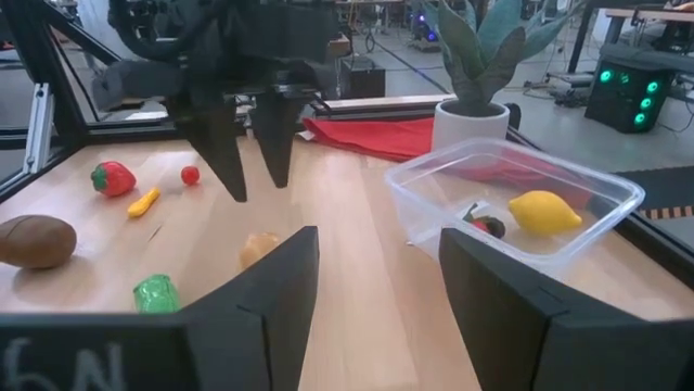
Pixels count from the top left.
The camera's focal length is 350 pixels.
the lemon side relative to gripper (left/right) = right
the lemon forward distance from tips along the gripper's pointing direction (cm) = 20.9
